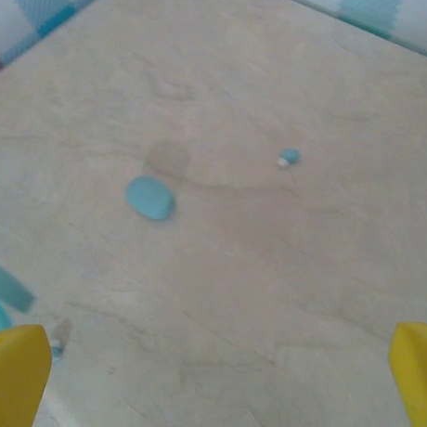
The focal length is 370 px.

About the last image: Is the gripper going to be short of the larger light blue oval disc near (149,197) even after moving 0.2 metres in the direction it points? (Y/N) Y
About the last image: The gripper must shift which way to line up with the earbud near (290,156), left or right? right
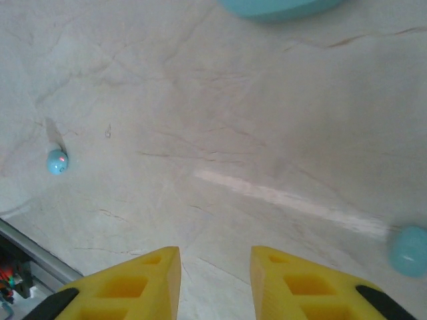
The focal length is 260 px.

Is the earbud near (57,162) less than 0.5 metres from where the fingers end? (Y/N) Y
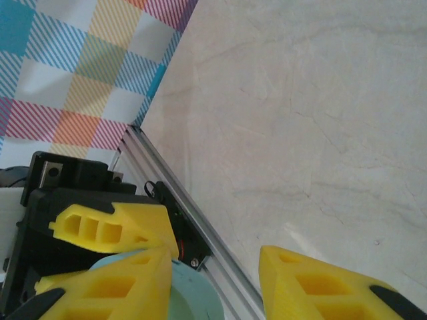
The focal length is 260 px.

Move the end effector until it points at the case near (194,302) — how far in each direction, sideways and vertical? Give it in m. left: 0.007; down: 0.015
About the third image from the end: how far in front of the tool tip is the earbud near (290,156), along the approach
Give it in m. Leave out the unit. 0.344
